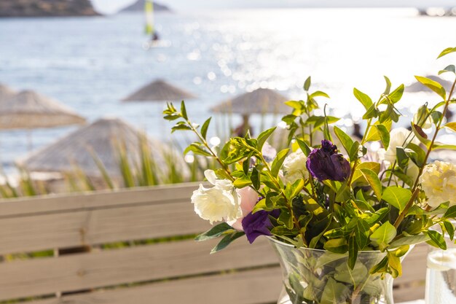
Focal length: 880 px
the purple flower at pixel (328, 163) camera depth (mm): 1250
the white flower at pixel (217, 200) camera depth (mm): 1259
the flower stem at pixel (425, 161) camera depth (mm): 1333
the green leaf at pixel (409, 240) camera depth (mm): 1296
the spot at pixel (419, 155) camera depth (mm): 1354
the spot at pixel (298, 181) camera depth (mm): 1304
